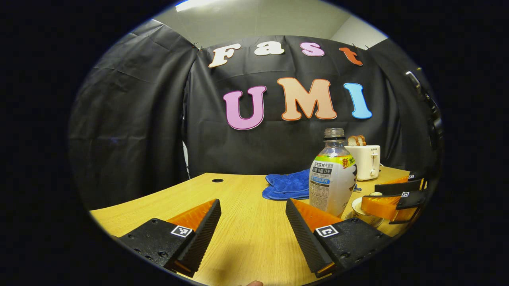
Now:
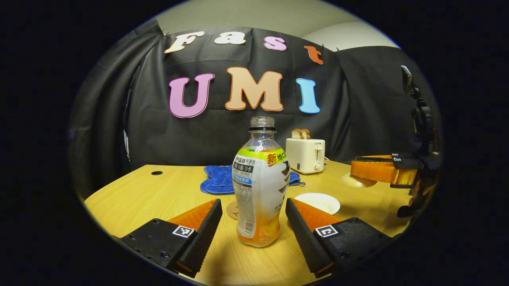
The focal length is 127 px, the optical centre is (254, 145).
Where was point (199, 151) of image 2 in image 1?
[259, 161]
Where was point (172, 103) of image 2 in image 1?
[229, 116]
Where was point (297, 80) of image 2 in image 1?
[345, 85]
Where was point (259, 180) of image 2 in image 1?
[335, 180]
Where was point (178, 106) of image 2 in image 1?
[235, 118]
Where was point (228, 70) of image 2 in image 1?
[278, 81]
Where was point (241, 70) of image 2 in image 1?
[291, 80]
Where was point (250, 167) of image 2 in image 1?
[329, 169]
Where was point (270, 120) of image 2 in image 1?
[340, 131]
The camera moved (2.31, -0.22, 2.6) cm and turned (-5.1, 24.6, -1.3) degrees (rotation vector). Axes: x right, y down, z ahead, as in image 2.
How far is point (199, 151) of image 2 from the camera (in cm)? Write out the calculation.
Same point in image 1: (259, 161)
Lens distortion: small
With the camera's turn undone = (259, 161) rotated by (5.1, -24.6, 1.3) degrees = (202, 150)
Disparity in x = 202 - 199 = 3 px, too small to triangulate
Depth by eye ≈ 65.1 cm
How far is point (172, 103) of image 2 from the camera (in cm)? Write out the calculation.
Same point in image 1: (229, 116)
Lens distortion: too large to triangulate
Depth by eye ≈ 57.9 cm
